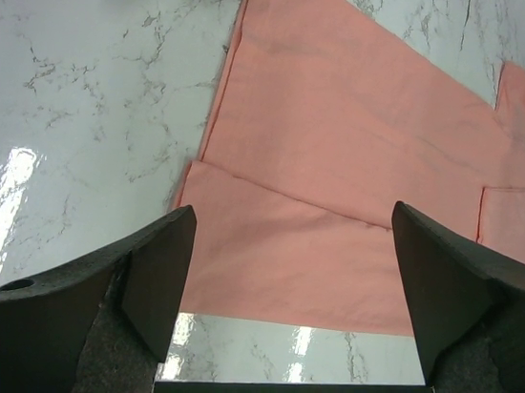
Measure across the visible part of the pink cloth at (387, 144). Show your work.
Actual span: about 33.4 cm
Opposite edges: (365, 330), (400, 40)
Span in the image = sqrt((400 - 365)^2 + (330 - 40)^2) = 292 px
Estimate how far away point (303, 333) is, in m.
0.368
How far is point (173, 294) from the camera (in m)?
0.121
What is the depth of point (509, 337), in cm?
6.7
